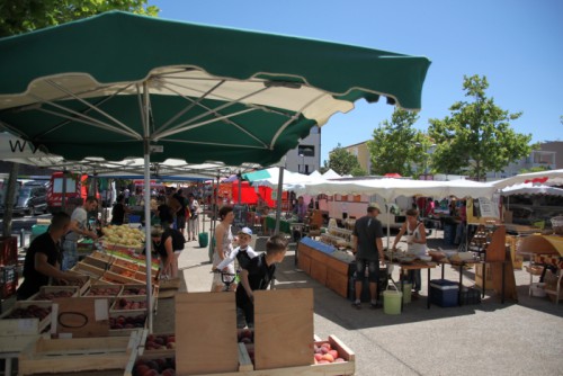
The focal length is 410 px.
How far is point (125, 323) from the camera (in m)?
4.289
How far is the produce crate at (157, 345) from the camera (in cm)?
320.1
